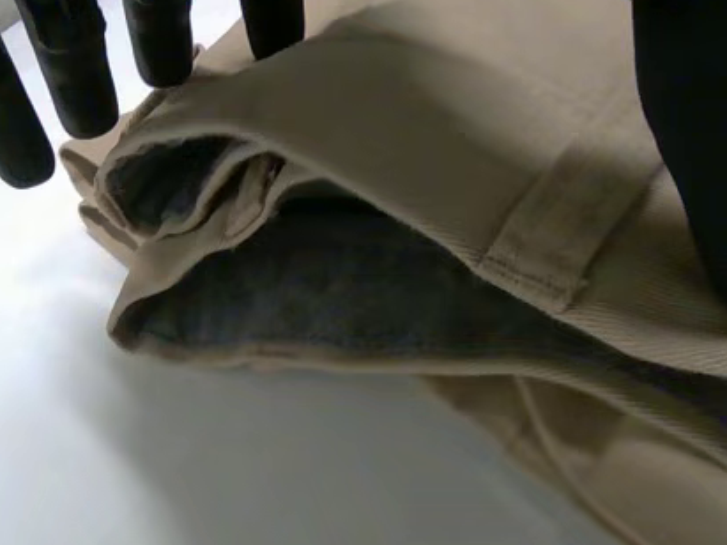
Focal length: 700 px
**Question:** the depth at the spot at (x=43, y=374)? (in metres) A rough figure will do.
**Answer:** 0.33 metres

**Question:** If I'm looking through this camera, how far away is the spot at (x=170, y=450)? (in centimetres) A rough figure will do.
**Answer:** 30 centimetres

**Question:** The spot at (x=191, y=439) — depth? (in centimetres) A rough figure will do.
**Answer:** 30 centimetres

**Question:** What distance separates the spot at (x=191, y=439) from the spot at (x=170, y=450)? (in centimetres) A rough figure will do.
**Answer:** 1 centimetre

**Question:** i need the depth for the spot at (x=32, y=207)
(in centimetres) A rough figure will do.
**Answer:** 42 centimetres

